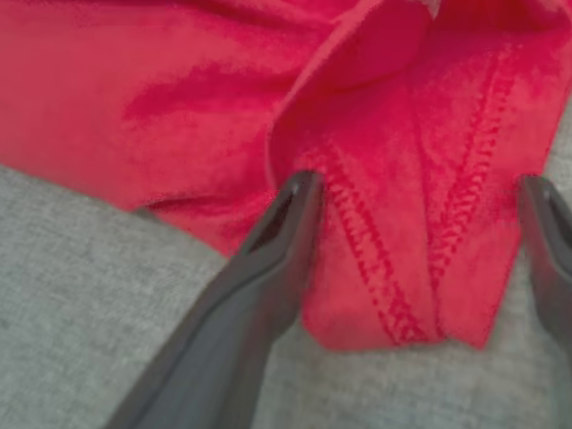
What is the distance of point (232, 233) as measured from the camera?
11.3 centimetres

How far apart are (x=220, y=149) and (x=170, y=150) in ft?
0.040

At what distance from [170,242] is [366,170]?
4.6 cm

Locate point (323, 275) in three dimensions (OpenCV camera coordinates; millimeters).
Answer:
(7, 12, 99)

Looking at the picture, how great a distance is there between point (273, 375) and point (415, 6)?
7.8cm

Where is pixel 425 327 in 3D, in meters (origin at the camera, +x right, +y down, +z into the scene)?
(0.025, 0.020, 0.089)

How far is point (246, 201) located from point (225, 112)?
2.3cm

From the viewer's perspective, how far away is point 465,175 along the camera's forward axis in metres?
0.097

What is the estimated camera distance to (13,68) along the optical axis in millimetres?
151

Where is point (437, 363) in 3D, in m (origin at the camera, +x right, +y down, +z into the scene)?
(0.026, 0.027, 0.088)

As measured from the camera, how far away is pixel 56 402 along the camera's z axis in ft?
0.369

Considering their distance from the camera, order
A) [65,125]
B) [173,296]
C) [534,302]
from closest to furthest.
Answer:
1. [534,302]
2. [173,296]
3. [65,125]

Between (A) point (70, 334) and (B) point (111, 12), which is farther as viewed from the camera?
(B) point (111, 12)

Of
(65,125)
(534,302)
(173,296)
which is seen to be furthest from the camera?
(65,125)

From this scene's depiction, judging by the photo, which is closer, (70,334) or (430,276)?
(430,276)

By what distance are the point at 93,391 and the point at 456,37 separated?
0.104 meters

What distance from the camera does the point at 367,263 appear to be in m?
0.096

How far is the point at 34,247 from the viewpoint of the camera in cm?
12.9

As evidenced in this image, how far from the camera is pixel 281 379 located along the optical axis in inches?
3.84

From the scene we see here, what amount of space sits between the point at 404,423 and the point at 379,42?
74 millimetres

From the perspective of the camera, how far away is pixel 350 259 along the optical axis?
0.322ft

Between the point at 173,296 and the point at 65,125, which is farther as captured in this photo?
the point at 65,125

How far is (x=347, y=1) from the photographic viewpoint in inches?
4.63
